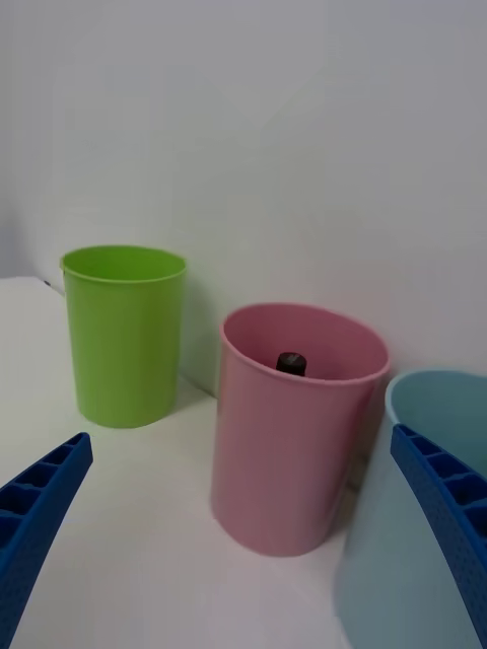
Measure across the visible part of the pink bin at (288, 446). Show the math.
Physical span ≈ 26.7 cm
Opposite edges: (293, 556), (307, 305)
Apparent span = √((307 − 293)² + (556 − 305)²) = 251 px
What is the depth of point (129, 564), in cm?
38.7
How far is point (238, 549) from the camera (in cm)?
41.6
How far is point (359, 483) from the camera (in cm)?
51.1
